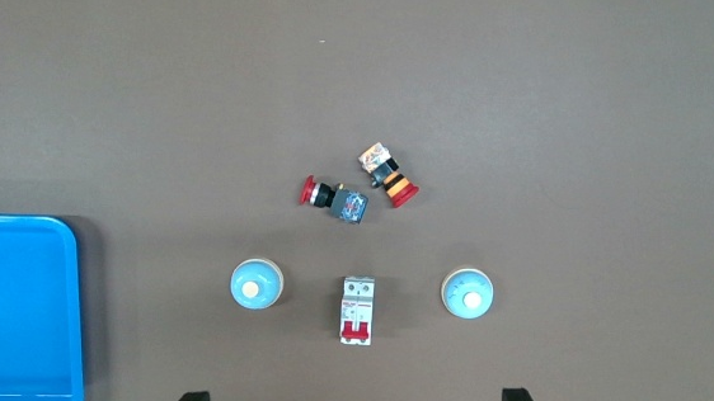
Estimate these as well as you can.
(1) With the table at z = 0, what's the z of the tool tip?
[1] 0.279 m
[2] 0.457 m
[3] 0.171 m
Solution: [2] 0.457 m
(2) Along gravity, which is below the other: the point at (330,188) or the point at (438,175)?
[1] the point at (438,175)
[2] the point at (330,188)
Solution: [1] the point at (438,175)
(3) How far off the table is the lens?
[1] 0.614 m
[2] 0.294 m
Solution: [1] 0.614 m
